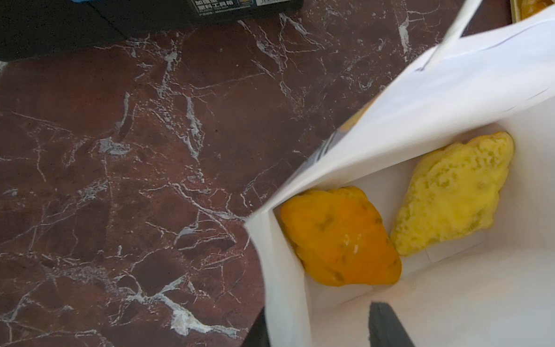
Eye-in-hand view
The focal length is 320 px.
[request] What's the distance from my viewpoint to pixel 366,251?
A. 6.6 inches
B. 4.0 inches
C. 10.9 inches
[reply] C. 10.9 inches
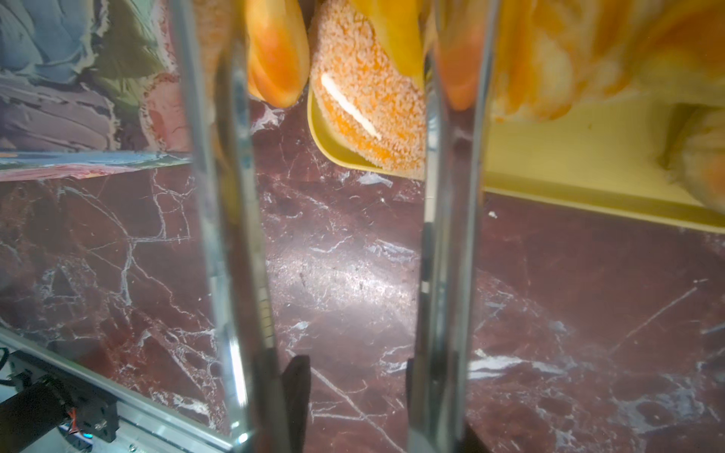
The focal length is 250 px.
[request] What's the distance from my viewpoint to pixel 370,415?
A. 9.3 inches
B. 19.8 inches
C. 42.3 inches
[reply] A. 9.3 inches
